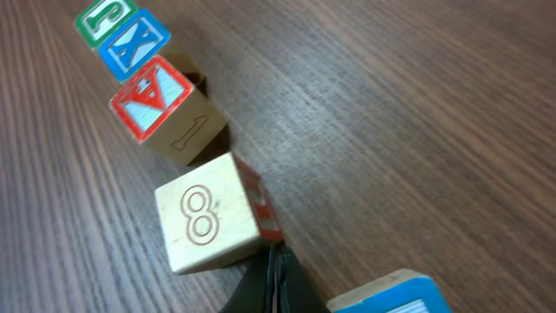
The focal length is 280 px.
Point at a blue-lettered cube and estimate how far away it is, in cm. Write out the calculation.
Pixel: (132, 44)
Endpoints: (108, 67), (157, 21)
Size in the image = sqrt((157 - 108)**2 + (67 - 21)**2) = 67 px
Actual size ~ 2.9 cm
Distance = focal length * actual size / size in the image = 280 * 2.9 / 67 = 12.1 cm
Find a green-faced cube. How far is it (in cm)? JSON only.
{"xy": [107, 13], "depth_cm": 13.5}
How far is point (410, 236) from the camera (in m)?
0.097
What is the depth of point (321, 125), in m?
0.119
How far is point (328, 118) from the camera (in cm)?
11.9
